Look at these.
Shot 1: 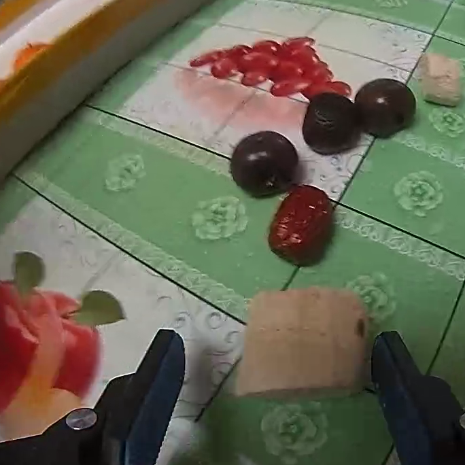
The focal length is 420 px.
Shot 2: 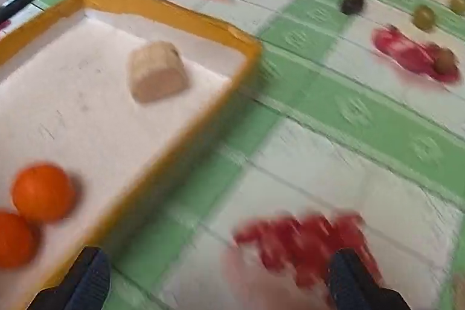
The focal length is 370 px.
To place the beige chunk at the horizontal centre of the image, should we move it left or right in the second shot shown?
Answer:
right
